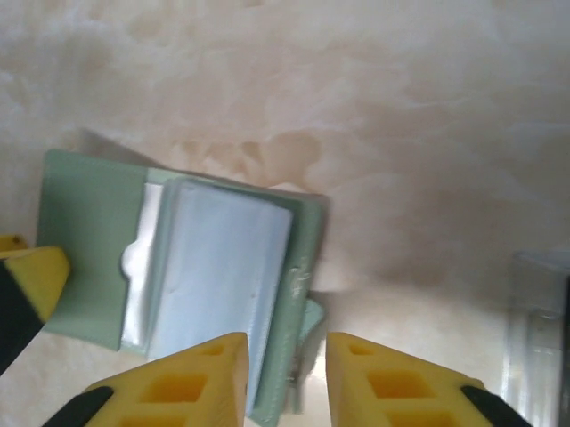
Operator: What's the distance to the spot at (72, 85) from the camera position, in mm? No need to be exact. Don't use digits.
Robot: Two hundred seventeen millimetres
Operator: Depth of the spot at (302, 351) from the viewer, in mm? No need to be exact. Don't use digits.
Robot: One hundred fifty-seven millimetres
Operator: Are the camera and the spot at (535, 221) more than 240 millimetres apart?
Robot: No
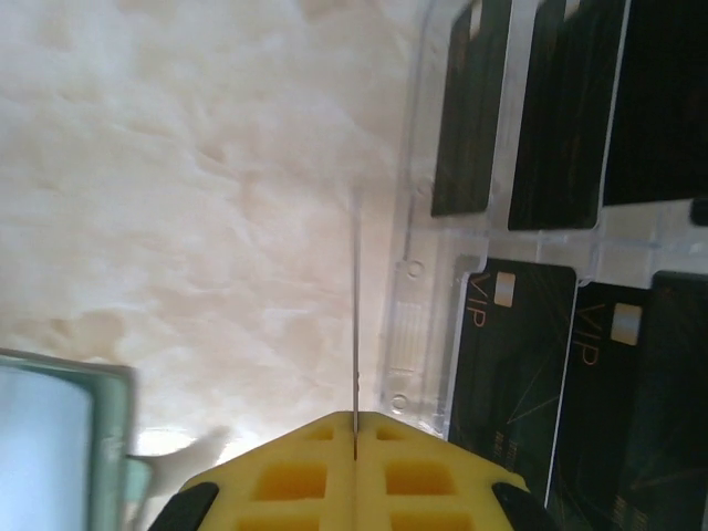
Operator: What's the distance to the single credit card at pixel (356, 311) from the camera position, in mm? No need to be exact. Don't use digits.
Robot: Two hundred one millimetres
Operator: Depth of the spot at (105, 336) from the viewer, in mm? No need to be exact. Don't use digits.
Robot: Two hundred thirteen millimetres
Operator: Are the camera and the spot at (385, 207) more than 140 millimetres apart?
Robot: Yes
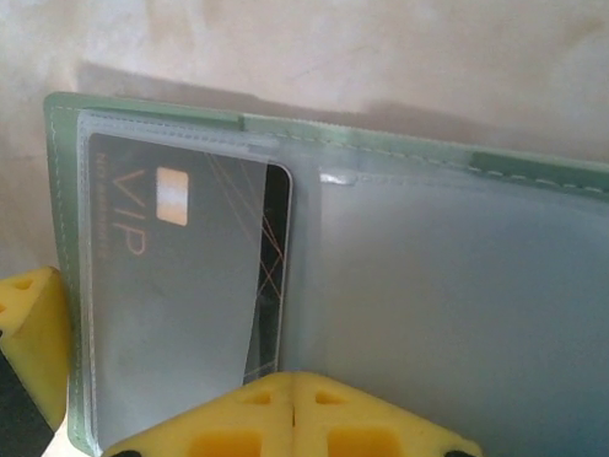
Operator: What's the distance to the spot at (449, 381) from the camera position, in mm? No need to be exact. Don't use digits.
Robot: Eighty-two millimetres
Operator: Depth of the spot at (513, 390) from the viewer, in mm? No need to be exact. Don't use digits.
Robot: Seventy-six millimetres
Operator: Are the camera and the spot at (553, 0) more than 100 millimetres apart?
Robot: No
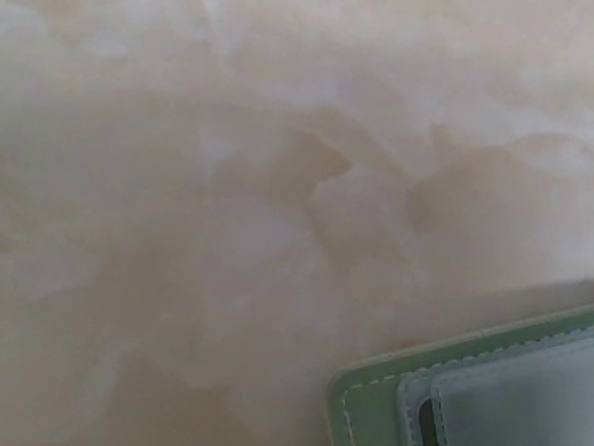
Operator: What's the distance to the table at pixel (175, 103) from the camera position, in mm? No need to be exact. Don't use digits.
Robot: One hundred nineteen millimetres
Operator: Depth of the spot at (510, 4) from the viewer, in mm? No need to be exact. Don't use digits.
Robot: One hundred twenty-six millimetres
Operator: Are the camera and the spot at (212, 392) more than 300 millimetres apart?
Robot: No
